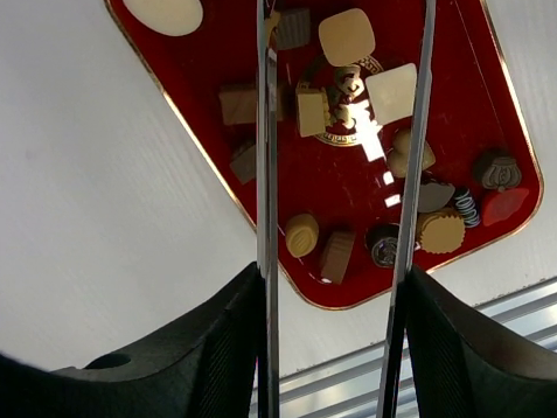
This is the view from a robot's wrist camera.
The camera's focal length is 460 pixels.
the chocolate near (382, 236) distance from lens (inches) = 11.4
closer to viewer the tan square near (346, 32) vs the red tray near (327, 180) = tan square
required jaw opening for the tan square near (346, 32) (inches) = 1.1
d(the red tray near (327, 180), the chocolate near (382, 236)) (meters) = 0.049
